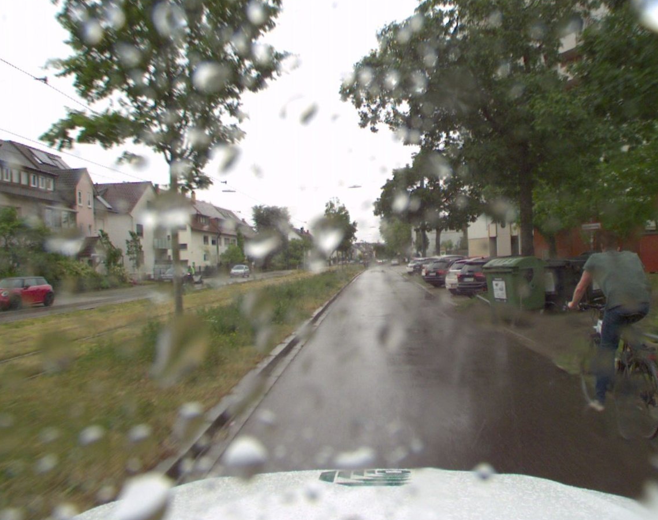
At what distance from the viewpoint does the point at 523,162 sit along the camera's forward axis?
52.0ft

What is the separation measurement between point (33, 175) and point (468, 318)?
39.5 metres

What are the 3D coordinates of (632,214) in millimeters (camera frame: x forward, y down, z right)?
(20803, -1697, 11630)

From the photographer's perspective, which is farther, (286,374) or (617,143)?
(617,143)

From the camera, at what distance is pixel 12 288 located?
24959 millimetres

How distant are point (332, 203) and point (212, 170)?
3499 cm

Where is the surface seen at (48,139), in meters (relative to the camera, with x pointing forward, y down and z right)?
(7.71, -1.59, -3.75)

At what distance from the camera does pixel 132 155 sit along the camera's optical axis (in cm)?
690

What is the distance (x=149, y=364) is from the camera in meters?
7.61

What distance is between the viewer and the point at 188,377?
7022mm

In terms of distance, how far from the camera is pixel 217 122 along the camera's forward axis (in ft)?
26.6

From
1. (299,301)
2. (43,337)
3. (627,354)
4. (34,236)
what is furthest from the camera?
(34,236)

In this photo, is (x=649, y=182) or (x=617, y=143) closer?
(x=617, y=143)

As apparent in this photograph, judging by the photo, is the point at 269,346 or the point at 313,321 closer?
the point at 269,346

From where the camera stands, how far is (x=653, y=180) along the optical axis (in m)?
18.4

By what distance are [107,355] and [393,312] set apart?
28.5 feet

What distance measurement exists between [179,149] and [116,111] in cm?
143

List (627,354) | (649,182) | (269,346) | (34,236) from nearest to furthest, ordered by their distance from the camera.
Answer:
(627,354)
(269,346)
(649,182)
(34,236)

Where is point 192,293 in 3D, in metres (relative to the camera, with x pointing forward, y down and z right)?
(32.51, 1.86, -7.75)

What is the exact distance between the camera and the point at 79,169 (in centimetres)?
4749

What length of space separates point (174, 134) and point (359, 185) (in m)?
46.2

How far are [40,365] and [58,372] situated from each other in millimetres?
1078

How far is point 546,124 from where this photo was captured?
45.0 feet
